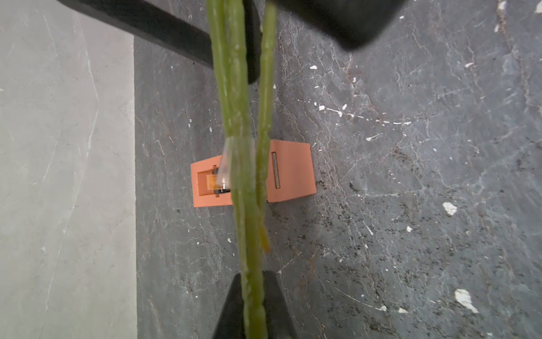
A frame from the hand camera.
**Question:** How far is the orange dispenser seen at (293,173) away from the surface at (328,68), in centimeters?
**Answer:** 9.3 centimeters

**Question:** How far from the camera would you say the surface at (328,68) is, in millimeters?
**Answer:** 200 millimeters

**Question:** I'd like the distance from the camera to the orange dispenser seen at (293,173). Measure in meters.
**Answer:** 0.183 meters

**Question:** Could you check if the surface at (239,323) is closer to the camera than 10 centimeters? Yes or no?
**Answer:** Yes

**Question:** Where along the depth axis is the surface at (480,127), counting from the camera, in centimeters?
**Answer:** 14.5 centimeters

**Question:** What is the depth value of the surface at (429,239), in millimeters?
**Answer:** 162 millimeters

